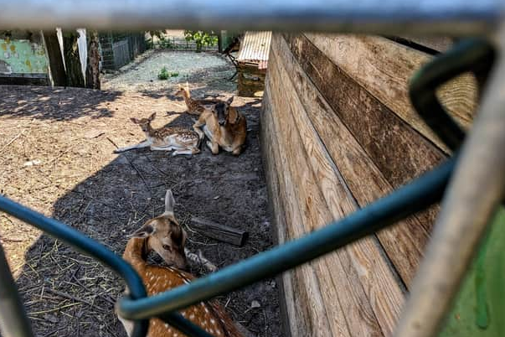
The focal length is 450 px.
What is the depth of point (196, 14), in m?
0.756
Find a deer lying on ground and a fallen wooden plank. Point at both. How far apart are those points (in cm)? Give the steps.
Deer lying on ground: at (165, 138), depth ≈ 418.3 cm
Fallen wooden plank: at (219, 231), depth ≈ 293.3 cm
Offset in the image plane ≈ 77.7 cm
Depth offset = 418.3 − 293.3 = 125.0 cm
Total distance = √(offset in the image plane² + depth offset²) = √(77.7² + 125.0²) = 147.2 cm
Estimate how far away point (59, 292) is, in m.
2.555
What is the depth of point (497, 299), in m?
0.955
